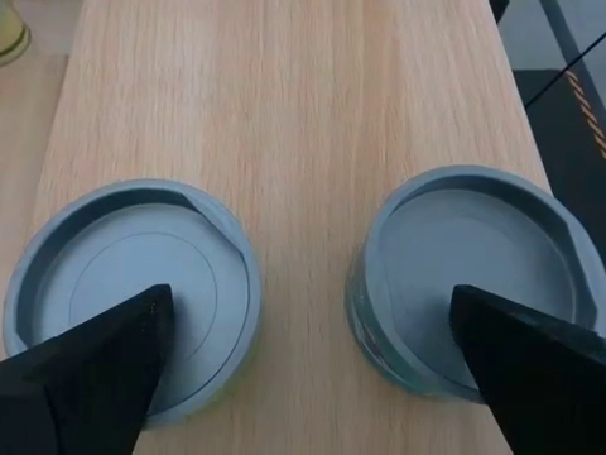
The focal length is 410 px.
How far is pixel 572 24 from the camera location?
5.483 feet

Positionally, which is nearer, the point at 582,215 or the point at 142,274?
the point at 142,274

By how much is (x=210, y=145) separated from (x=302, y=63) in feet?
0.189

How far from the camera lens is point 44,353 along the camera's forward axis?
0.216 feet

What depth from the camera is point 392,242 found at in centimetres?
11.7

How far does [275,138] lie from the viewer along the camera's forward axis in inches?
6.46

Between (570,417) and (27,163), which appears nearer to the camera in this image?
(570,417)

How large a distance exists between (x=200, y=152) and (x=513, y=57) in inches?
68.53

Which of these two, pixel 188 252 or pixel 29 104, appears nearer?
pixel 188 252

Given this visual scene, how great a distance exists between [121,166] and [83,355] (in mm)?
104

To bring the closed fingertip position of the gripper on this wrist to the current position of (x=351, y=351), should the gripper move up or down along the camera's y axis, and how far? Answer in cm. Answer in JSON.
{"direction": "down", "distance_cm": 2.1}

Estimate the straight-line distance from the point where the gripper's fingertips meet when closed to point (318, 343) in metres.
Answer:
0.030

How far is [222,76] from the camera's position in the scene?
17.5 cm

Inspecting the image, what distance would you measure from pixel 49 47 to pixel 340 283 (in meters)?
0.375

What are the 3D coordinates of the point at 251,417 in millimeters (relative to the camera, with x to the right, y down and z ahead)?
(-16, 58, 123)

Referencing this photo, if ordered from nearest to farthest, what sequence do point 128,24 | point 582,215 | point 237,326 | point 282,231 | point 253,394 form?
1. point 237,326
2. point 253,394
3. point 282,231
4. point 128,24
5. point 582,215

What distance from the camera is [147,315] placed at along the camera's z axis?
86mm

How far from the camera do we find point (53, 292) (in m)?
0.104

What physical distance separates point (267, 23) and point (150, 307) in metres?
0.151

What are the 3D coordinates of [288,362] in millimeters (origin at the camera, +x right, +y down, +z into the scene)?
(-5, 43, 130)

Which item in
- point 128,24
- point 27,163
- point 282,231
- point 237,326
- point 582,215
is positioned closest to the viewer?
point 237,326

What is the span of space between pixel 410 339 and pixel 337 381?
33 mm

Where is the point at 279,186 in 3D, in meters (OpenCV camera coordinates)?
(-0.009, -0.015, 0.155)

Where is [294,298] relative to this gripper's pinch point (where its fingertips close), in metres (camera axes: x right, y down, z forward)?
(-0.007, 0.005, 0.030)

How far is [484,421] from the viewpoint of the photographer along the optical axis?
12.8 cm

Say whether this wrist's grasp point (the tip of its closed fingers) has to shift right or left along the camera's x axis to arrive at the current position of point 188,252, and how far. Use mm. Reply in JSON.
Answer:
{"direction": "left", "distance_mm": 37}

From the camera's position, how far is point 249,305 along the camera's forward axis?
103mm
